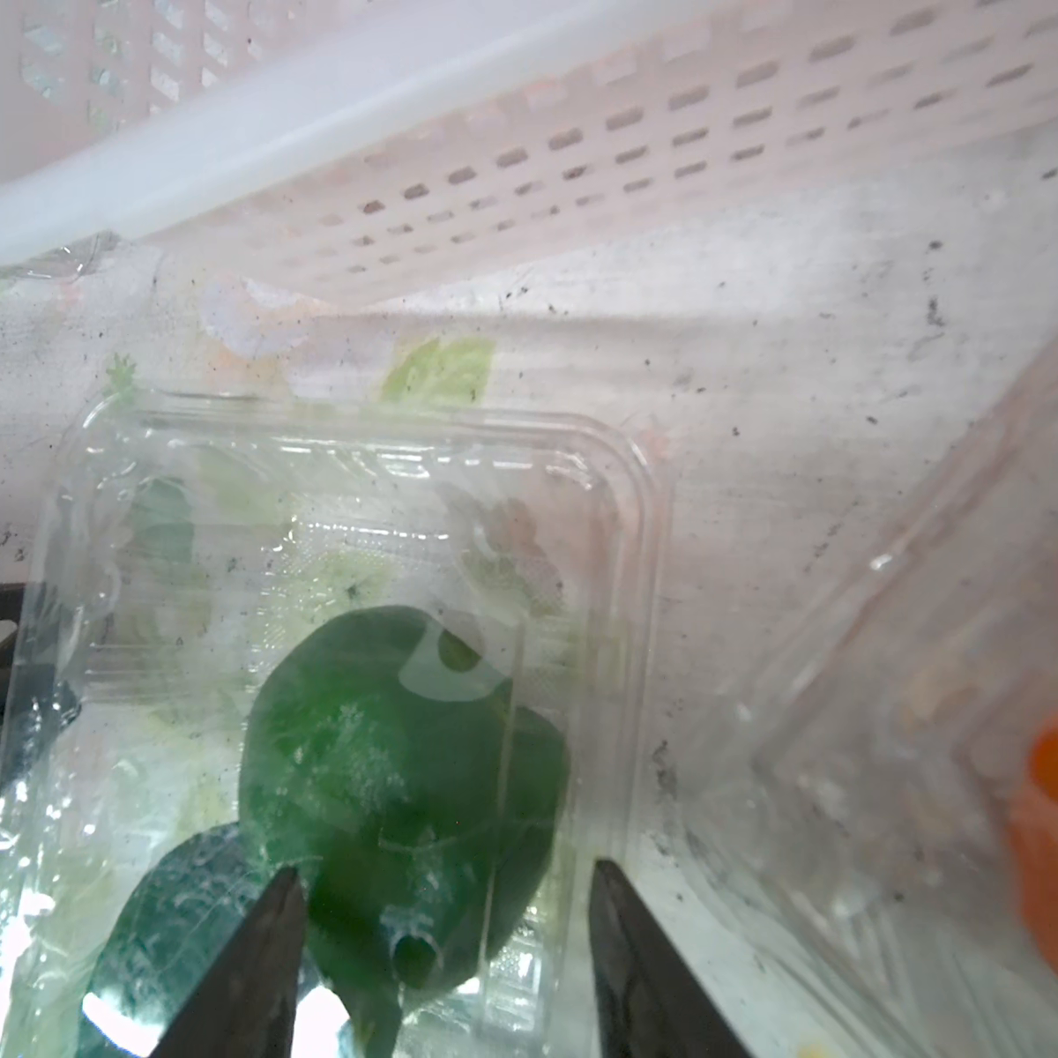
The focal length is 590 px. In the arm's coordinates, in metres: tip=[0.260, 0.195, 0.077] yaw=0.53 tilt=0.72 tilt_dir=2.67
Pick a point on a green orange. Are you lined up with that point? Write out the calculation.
Green orange: pixel (398, 779)
Spot straight below the gripper: (487, 851)
Offset right in the image ≈ -0.015 m
Offset up in the image ≈ 0.012 m
Image right, in the arm's axes = (cos(yaw), sin(yaw)) = (cos(0.53), sin(0.53)) = (0.863, 0.506)
Image up, in the arm's axes = (-sin(yaw), cos(yaw)) = (-0.506, 0.863)
Move = offset right × image right + offset up × image up = -0.015 × (0.863, 0.506) + 0.012 × (-0.506, 0.863) = (-0.019, 0.003) m
Goal = tip + move = (0.260, 0.195) + (-0.019, 0.003) = (0.241, 0.198) m
Distance to move = √((-0.019)² + 0.003²) = 0.019 m
Lined up (within 0.02 m)? 0.019 < 0.02, so yes
